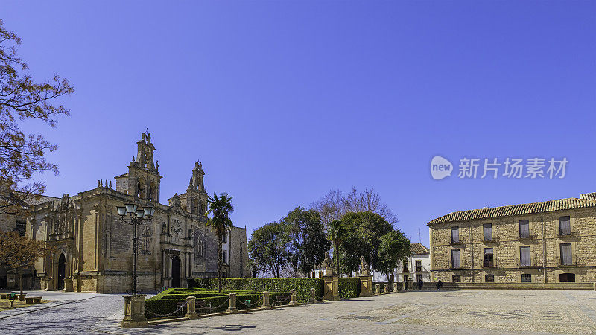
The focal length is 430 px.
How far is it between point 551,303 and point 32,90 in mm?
28071

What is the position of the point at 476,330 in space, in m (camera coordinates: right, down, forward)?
(5.71, 5.21, 13.78)

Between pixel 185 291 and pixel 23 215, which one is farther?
pixel 185 291

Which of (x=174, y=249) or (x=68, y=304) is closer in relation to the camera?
(x=68, y=304)

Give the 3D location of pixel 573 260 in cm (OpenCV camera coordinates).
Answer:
(2754, 928, 4306)

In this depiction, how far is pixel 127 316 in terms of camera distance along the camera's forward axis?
15352 mm

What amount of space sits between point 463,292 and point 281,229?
19071 millimetres

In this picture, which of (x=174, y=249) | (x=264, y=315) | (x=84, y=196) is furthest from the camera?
(x=174, y=249)

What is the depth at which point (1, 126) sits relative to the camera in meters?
16.7

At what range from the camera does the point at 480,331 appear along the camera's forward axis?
13.4 meters

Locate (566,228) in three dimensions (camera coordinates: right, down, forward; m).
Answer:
(27.28, 6.24, 43.72)

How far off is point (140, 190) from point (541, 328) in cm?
3553

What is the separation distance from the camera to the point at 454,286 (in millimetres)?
48031

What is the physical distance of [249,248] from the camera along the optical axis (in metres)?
48.1

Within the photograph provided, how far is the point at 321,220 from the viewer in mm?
49562

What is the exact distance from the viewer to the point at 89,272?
115ft

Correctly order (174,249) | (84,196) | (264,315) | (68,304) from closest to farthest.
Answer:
(264,315) → (68,304) → (84,196) → (174,249)

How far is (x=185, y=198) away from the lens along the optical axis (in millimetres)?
51656

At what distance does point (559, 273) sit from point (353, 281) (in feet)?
79.0

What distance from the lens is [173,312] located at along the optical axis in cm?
1761

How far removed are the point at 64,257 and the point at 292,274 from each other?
2522 centimetres

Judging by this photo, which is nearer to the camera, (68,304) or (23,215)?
(23,215)

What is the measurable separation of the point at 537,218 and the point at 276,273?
28823 millimetres
